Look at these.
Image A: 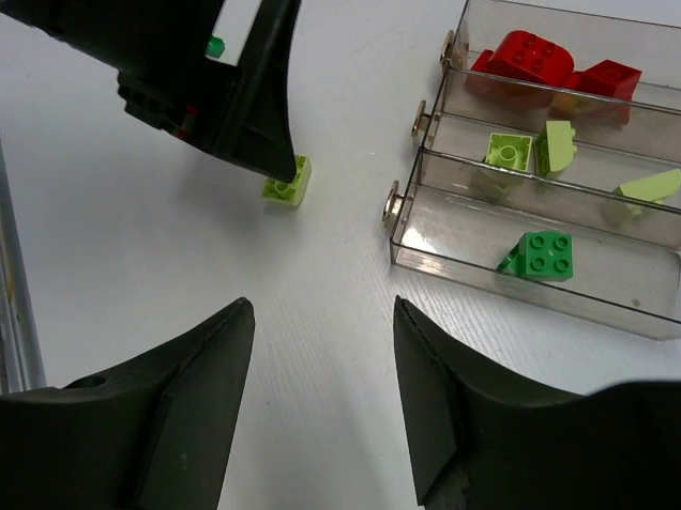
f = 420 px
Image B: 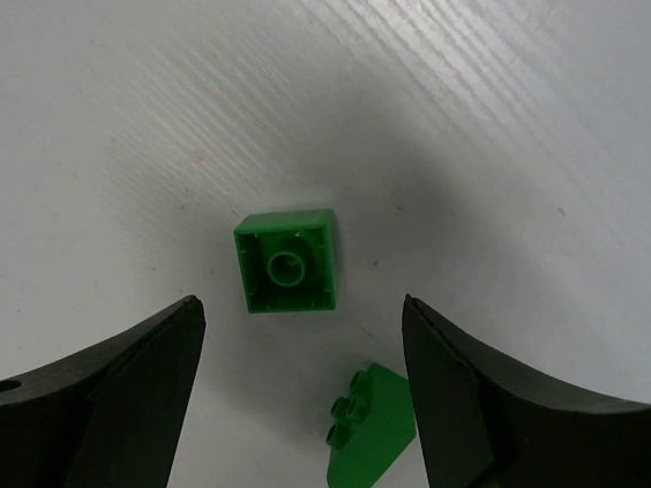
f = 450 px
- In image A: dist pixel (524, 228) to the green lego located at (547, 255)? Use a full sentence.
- Between pixel (524, 228) and the green lego located at (547, 255), the distance is 2.6 inches.
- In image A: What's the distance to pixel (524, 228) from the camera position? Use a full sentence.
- Seen from the camera, pixel (524, 228) lies at a depth of 14.1 inches.
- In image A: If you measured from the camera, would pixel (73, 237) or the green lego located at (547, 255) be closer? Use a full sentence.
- Depth-wise, of pixel (73, 237) and the green lego located at (547, 255), the nearer is the green lego located at (547, 255).
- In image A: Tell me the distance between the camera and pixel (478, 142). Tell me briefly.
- The distance from the camera to pixel (478, 142) is 15.2 inches.
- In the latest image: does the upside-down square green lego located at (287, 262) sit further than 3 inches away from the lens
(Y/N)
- Y.
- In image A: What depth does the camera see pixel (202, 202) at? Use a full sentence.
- As far as I can tell, pixel (202, 202) is 15.8 inches from the camera.
